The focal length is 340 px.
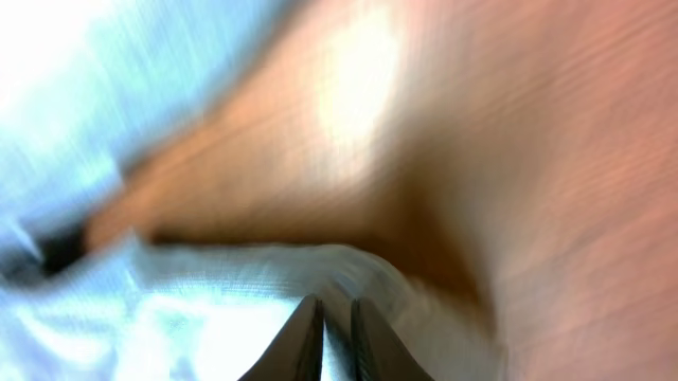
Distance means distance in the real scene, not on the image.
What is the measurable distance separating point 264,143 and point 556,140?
0.472 ft

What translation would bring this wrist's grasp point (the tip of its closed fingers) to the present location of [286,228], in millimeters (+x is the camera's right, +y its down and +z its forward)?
(-27, -13, 99)

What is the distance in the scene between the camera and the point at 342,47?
16.8 cm

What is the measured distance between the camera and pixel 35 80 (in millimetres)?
202

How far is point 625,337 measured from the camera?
0.565 ft

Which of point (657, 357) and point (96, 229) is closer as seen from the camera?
point (657, 357)

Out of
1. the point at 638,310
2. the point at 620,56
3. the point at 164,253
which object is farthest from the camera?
the point at 164,253

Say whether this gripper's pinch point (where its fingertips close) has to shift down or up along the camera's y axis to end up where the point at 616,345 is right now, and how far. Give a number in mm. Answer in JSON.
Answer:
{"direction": "down", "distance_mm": 45}

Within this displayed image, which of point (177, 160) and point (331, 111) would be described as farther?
point (177, 160)

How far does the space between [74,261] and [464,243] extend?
0.822 feet

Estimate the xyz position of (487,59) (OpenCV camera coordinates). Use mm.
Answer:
(70, -60, 157)

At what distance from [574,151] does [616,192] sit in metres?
0.027

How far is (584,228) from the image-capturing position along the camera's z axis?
0.541ft

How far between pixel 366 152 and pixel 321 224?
0.153 feet

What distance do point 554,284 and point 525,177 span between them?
0.058 meters

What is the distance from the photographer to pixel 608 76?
0.150 m

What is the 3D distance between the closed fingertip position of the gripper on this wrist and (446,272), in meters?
0.106

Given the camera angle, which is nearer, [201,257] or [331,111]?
[331,111]

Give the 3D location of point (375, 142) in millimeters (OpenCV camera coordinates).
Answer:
(20, -24, 174)

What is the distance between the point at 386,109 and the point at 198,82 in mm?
103

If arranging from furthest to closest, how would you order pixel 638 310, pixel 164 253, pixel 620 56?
1. pixel 164 253
2. pixel 638 310
3. pixel 620 56

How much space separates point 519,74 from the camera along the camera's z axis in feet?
0.512

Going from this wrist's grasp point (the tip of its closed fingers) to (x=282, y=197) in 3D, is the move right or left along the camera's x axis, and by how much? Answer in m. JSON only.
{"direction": "left", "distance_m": 0.029}

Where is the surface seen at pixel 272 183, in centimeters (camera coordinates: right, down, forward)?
(-3.5, -0.3, 19.0)

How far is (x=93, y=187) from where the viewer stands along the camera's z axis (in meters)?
0.216

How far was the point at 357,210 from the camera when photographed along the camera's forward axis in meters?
0.184

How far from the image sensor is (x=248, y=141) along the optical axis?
0.614ft
